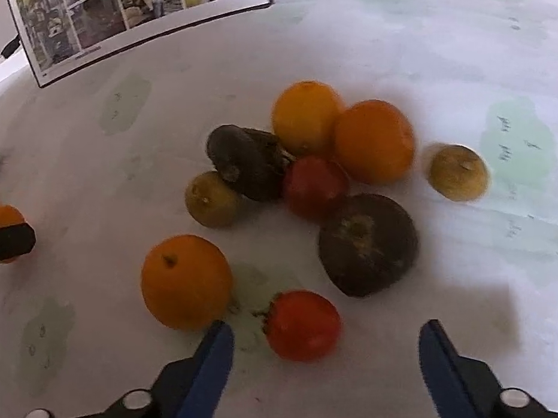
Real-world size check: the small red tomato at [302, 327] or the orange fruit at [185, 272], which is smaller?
The small red tomato.
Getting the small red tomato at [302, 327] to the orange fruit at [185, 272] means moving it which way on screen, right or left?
Left.
